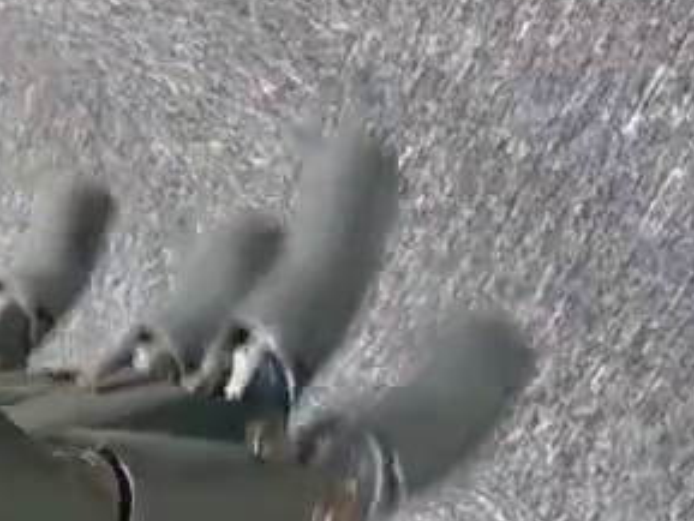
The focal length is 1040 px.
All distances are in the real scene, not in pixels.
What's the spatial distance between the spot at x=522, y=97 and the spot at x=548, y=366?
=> It's about 18 centimeters.
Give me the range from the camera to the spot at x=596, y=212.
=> Close to 66 centimeters.
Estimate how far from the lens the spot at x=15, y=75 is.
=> I'd say 99 centimeters.
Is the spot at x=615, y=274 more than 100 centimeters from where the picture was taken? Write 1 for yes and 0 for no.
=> 0
